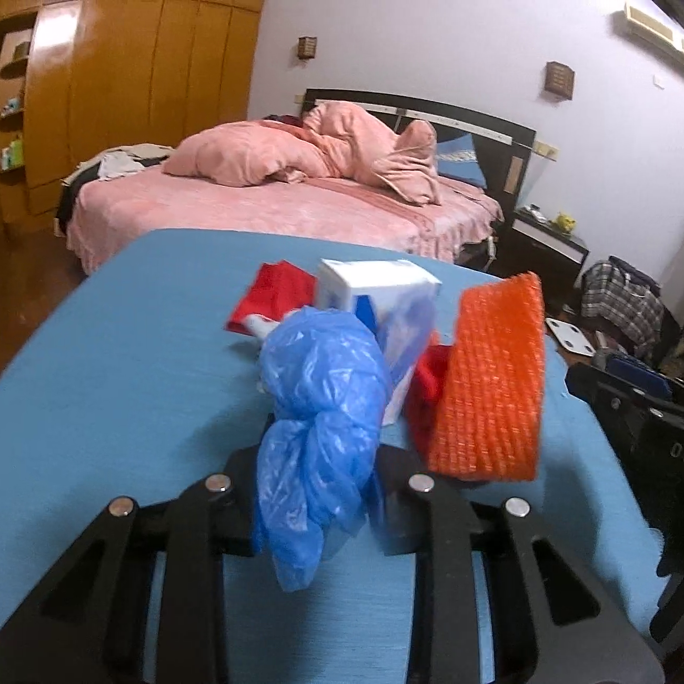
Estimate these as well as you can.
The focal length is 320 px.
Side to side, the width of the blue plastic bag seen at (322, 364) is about 34 millimeters.
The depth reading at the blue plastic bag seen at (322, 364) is 99 millimeters.
